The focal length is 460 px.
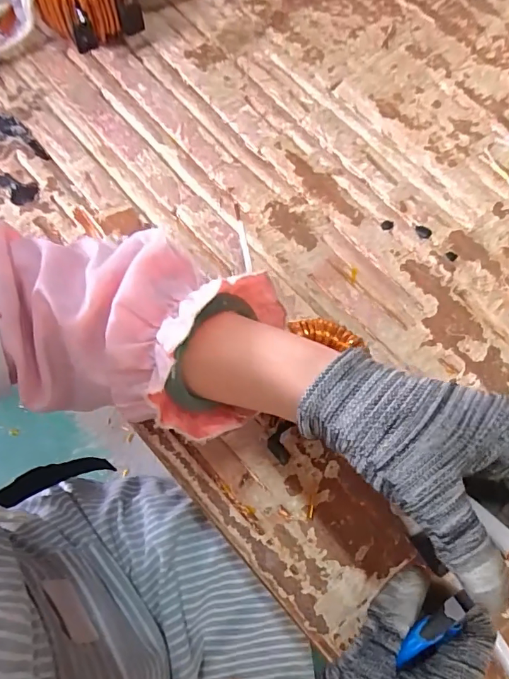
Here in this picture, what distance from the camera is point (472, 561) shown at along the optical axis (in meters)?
0.162

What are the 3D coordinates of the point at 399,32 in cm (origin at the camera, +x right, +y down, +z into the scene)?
(13.8, -26.8, 49.4)

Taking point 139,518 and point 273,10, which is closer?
point 139,518

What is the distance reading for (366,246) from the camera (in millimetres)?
400

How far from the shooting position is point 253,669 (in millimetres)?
383

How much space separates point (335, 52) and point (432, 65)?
0.292ft

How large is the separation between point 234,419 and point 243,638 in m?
0.261

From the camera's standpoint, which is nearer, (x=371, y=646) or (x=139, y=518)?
(x=371, y=646)

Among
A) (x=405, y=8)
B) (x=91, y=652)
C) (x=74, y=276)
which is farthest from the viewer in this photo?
(x=405, y=8)

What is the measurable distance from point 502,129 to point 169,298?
35.2 cm

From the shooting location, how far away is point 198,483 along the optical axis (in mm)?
317

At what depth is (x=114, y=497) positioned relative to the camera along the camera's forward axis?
1.483ft

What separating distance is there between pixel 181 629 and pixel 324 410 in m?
0.305

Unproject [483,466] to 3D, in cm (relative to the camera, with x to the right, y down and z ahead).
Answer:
(9.8, 5.6, 18.2)

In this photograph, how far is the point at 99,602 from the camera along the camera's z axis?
1.188 feet

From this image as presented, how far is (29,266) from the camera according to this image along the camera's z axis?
29.7cm

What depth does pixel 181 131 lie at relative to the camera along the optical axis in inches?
18.12

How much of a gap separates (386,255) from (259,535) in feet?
0.804

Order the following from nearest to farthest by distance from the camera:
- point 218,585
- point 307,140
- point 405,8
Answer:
1. point 218,585
2. point 307,140
3. point 405,8

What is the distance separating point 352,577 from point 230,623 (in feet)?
0.604

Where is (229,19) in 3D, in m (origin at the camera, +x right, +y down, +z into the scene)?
(-0.018, -0.280, 0.514)

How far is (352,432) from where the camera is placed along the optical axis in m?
0.195

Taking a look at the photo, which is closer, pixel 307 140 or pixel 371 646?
pixel 371 646
